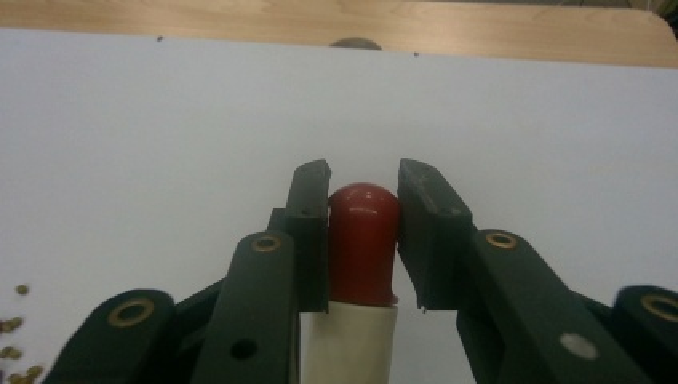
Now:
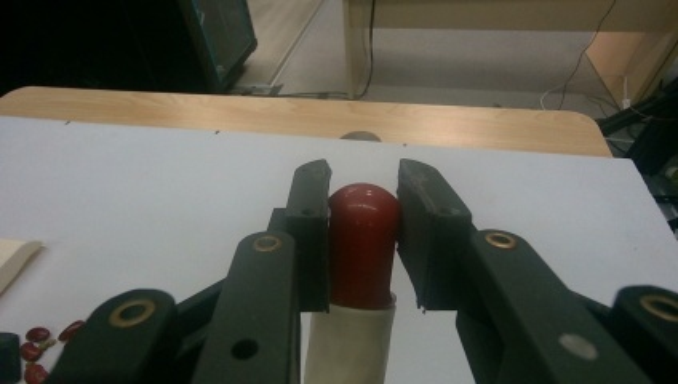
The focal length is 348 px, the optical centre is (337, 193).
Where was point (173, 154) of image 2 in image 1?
[100, 69]
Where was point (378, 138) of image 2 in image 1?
[378, 46]
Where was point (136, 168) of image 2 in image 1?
[49, 90]
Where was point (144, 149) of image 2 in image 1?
[60, 63]
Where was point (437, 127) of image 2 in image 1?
[456, 32]
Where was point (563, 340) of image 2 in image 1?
on the gripper
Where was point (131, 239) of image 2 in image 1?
[42, 190]
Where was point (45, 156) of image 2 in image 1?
out of view
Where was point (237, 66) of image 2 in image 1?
out of view
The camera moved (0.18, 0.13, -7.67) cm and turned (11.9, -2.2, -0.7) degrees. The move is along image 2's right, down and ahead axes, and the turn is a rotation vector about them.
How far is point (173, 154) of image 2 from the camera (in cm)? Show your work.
In image 1: (100, 69)
Lens distortion: small
Without the rotation = (100, 69) rotated by (-11.9, 2.2, 0.7) degrees = (131, 145)
Shift in x = 131 − 173 = -42 px
Pixels from centre = 131 − 337 = -206 px
Depth = (focal length × move right − pixels from centre × move ahead) ÷ shift = (348 × 0.18 − (-206) × (-7.67)) ÷ (-42) = (62.64 − 1580.02) ÷ (-42) = -1517.38 ÷ (-42) = 36.1 cm
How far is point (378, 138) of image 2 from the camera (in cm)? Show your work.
In image 1: (378, 46)
Lens distortion: small
Without the rotation = (378, 46) rotated by (-11.9, 2.2, 0.7) degrees = (390, 125)
Shift in y = 125 − 138 = -13 px
Pixels from centre = 125 − 193 = -68 px
Depth = (focal length × move down − pixels from centre × move ahead) ÷ shift = (348 × 0.13 − (-68) × (-7.67)) ÷ (-13) = (45.24 − 521.56) ÷ (-13) = -476.32 ÷ (-13) = 36.6 cm
